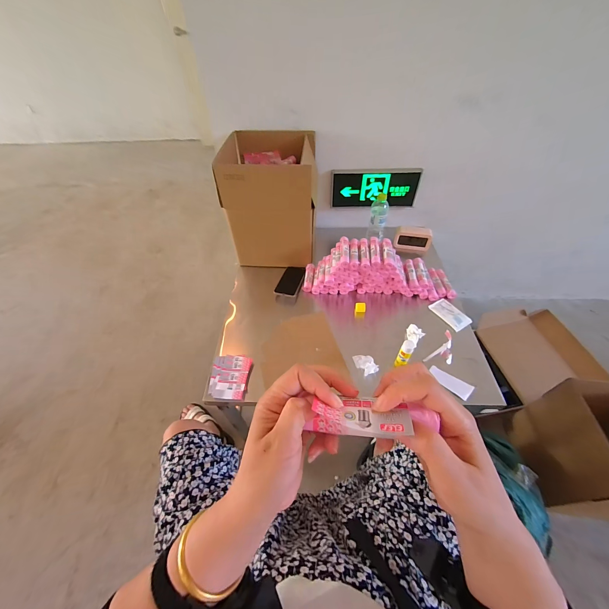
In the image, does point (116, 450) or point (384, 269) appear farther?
point (116, 450)

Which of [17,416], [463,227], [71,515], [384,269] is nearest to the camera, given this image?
[384,269]

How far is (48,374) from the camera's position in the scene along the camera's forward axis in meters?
1.286

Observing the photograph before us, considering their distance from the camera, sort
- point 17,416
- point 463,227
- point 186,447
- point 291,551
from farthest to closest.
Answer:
point 463,227 → point 17,416 → point 186,447 → point 291,551

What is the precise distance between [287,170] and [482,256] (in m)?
1.516

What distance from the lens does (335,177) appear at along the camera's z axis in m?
1.076

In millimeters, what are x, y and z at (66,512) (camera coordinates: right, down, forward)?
(-852, 746, 968)

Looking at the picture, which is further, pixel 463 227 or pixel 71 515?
pixel 463 227

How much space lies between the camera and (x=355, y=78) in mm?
1240

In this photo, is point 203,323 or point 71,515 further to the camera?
point 203,323

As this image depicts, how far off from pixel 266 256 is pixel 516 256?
1533mm

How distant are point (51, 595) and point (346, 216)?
5.401 feet

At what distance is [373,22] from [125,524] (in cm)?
206.8

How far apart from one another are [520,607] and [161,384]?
1.549 meters

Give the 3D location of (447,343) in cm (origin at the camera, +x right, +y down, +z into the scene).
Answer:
(43.3, 11.9, 81.8)

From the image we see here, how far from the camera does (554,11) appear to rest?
4.161 feet

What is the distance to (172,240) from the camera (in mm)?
2411

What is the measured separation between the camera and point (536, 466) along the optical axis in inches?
39.07

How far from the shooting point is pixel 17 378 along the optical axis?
123.0 centimetres

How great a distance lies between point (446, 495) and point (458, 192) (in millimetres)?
1830

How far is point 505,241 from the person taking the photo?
5.332ft

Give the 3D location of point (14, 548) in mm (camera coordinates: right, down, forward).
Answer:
(-1017, 858, 949)

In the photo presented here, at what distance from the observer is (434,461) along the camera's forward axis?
192mm
